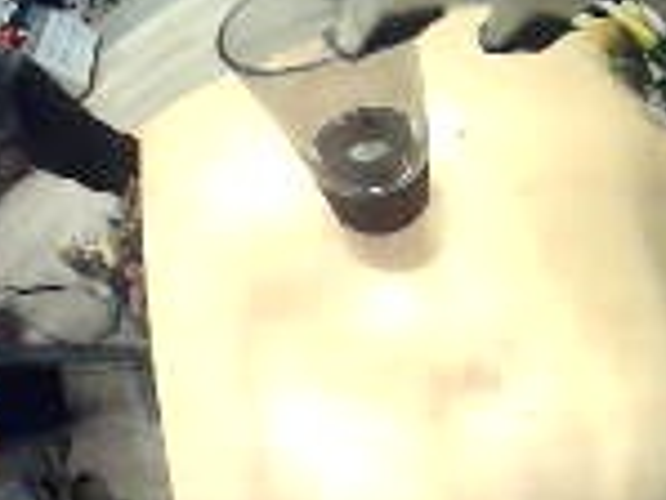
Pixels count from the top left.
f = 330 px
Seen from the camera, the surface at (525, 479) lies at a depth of 287mm.
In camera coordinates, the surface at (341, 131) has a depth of 243mm.
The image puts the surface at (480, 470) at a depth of 301mm.
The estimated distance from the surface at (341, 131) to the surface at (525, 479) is 375mm.
